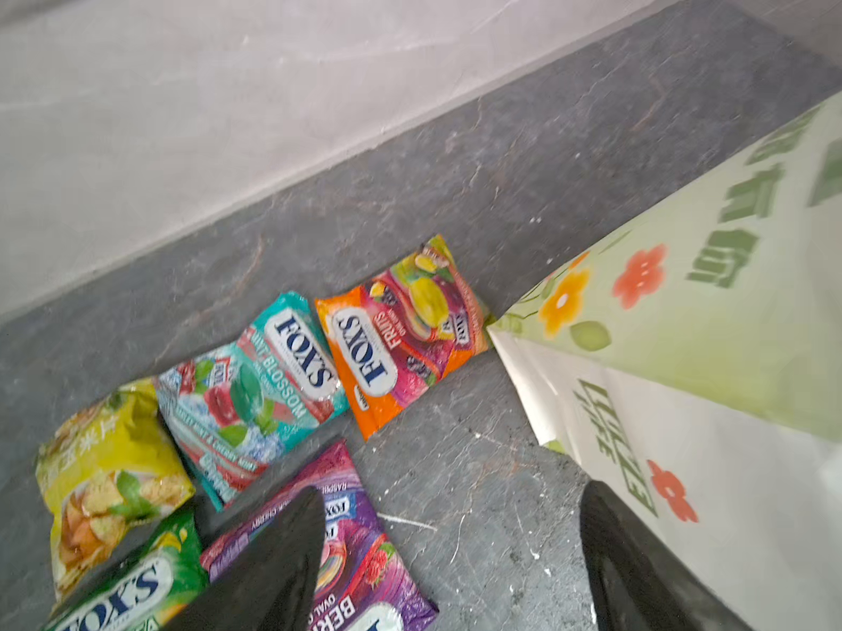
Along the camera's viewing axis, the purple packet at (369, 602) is 255 mm out.
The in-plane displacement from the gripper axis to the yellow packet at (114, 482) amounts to 266 mm left and 156 mm down.
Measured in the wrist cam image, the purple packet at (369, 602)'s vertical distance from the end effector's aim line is 205 mm down.
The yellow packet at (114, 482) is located 334 mm from the end effector's fingertips.
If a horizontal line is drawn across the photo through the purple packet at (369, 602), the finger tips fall above it.
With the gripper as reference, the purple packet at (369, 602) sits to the left.
